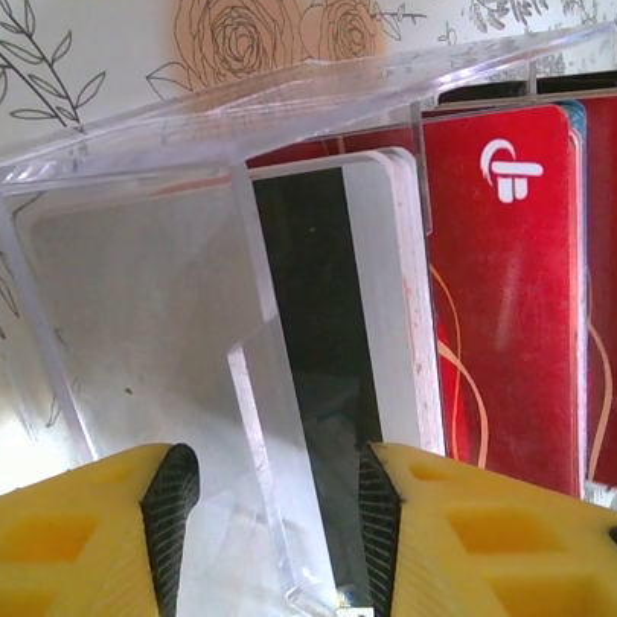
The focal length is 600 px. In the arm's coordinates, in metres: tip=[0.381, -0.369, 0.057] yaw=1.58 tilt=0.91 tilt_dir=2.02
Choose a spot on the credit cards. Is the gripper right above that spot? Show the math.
Credit cards: at (530, 311)
Going straight down, the gripper lands at: (271, 469)
Offset right in the image ≈ 0.038 m
Offset up in the image ≈ 0.023 m
Image right, in the arm's axes = (cos(yaw), sin(yaw)) = (cos(1.58), sin(1.58)) = (-0.009, 1.000)
Image up, in the arm's axes = (-sin(yaw), cos(yaw)) = (-1.000, -0.009)
Move = offset right * image right + offset up * image up = 0.038 * (-0.009, 1.000) + 0.023 * (-1.000, -0.009) = (-0.023, 0.038) m
Goal = tip + move = (0.381, -0.369) + (-0.023, 0.038) = (0.358, -0.331) m
Distance to move = sqrt((-0.023)^2 + 0.038^2) = 0.044 m
Lined up (within 0.02 m)? 0.044 >= 0.02, so no
